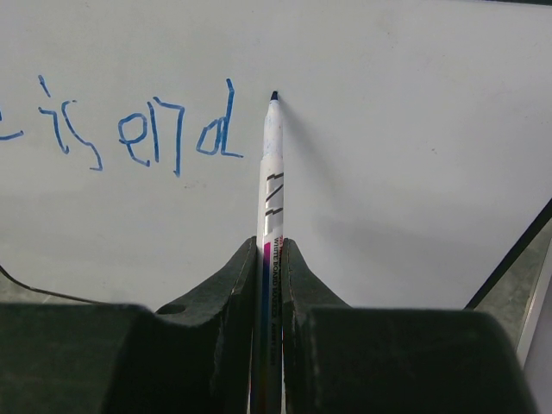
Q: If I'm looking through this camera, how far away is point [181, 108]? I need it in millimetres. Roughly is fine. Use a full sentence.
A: Looking through the camera, point [181, 108] is about 179 mm away.
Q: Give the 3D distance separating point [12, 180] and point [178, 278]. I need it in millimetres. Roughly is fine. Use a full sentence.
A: The distance of point [12, 180] from point [178, 278] is about 142 mm.
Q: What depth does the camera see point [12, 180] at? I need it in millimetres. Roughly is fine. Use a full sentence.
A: The scene depth at point [12, 180] is 242 mm.
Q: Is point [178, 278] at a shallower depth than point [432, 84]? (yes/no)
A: No
